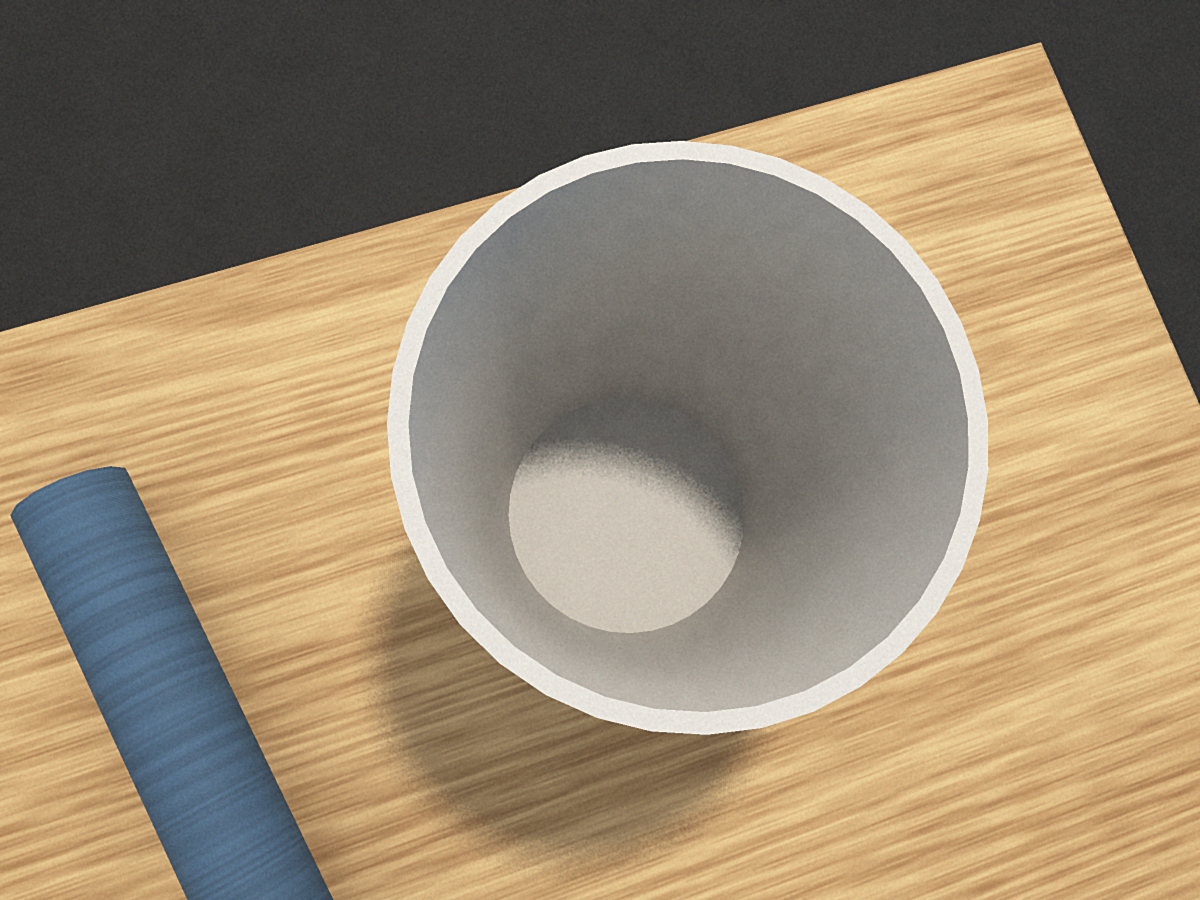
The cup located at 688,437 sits 25.6 cm from the camera.
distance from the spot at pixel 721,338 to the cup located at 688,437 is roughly 4.4 cm
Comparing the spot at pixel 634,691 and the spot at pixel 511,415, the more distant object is the spot at pixel 511,415.
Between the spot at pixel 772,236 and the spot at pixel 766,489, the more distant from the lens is the spot at pixel 766,489.
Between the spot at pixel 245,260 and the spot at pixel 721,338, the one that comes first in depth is the spot at pixel 721,338.
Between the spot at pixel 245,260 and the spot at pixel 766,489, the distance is 109.2 cm.
